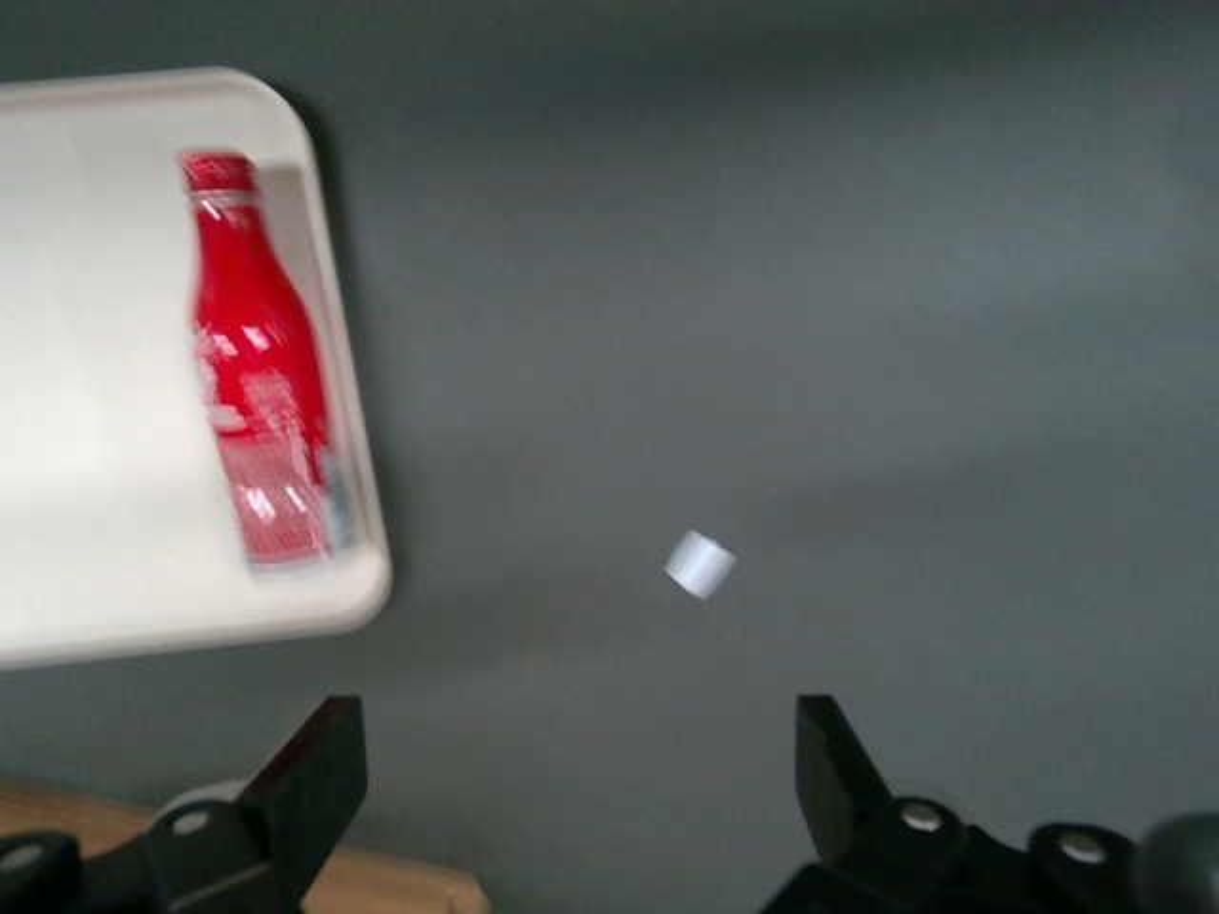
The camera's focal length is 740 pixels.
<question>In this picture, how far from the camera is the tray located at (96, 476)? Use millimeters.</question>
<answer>369 mm</answer>
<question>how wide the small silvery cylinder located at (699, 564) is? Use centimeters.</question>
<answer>3 cm</answer>
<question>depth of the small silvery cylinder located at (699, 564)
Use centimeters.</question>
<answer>40 cm</answer>
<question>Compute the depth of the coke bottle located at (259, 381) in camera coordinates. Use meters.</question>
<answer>0.32 m</answer>
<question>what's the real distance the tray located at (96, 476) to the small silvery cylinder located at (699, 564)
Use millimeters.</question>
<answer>314 mm</answer>
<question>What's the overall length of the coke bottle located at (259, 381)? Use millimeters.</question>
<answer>183 mm</answer>
